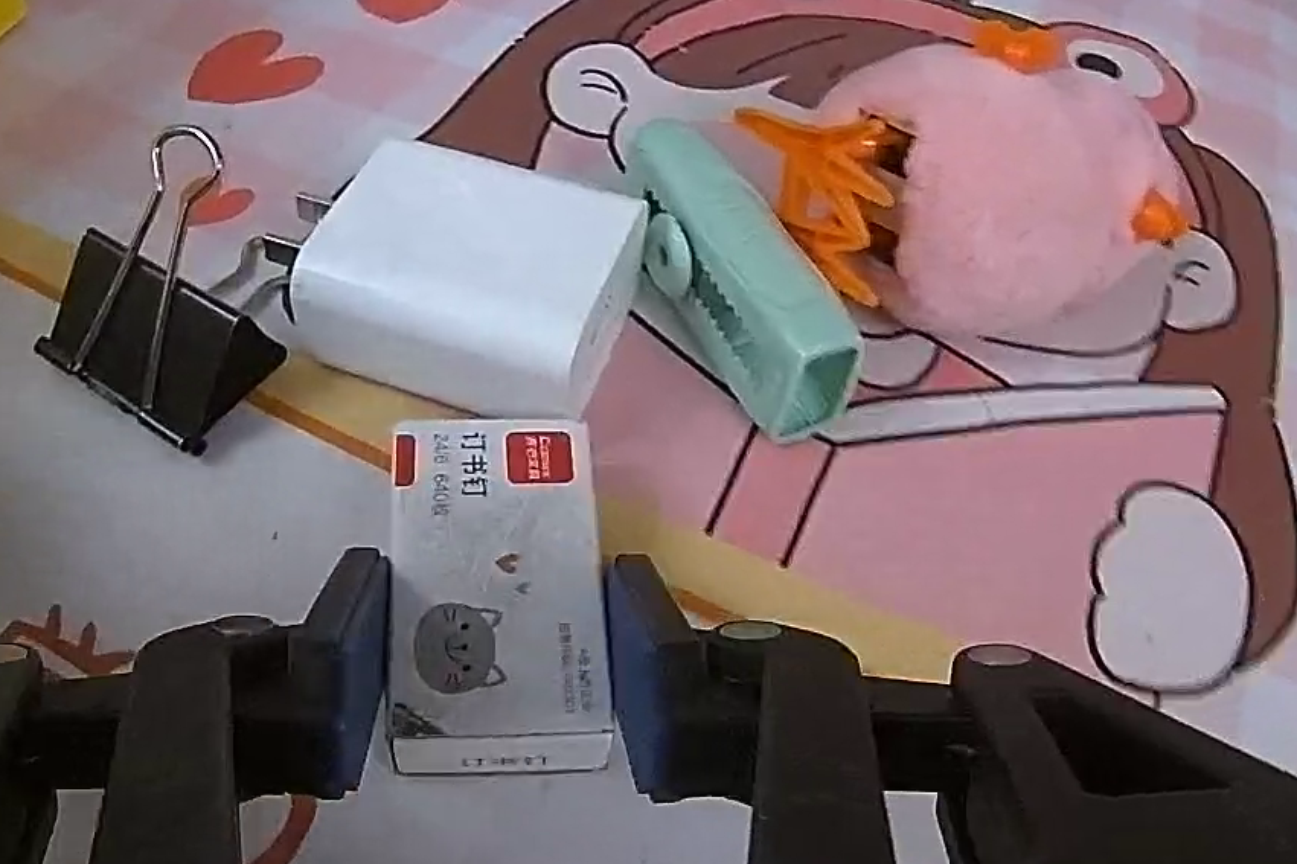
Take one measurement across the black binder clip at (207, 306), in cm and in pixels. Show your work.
Actual size ≈ 3.5 cm
Opposite edges: (125, 245), (282, 361)
Size in the image = √((282 − 125)² + (361 − 245)²) = 195 px
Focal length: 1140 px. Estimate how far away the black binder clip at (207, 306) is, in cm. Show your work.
Distance = focal length × actual size ÷ size in the image = 1140 × 3.5 ÷ 195 = 20.5 cm
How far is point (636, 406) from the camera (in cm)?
19.9
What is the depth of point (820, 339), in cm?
17.8
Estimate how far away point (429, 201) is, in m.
0.20
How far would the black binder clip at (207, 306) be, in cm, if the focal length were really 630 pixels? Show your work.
Distance = focal length × actual size ÷ size in the image = 630 × 3.5 ÷ 195 = 11.3 cm
